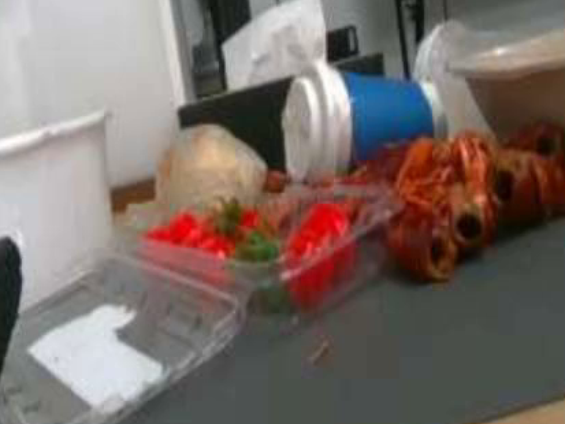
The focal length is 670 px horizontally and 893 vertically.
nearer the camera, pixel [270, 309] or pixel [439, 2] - pixel [270, 309]
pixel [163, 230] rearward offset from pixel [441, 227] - 10 centimetres
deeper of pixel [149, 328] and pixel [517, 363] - pixel [149, 328]
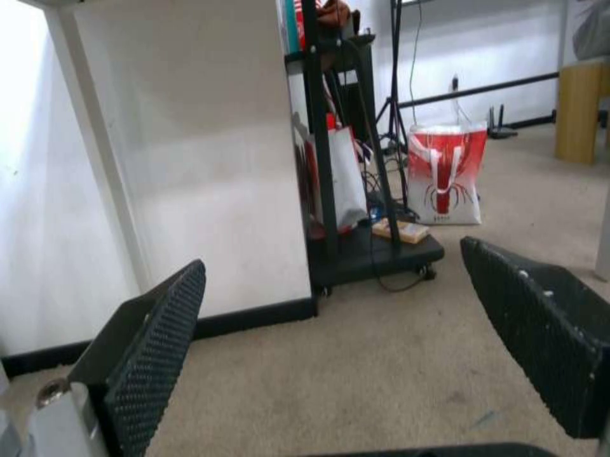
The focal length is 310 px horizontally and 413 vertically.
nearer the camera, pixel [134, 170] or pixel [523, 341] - pixel [523, 341]
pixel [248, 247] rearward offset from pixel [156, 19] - 15 centimetres
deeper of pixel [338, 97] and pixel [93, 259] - pixel [338, 97]
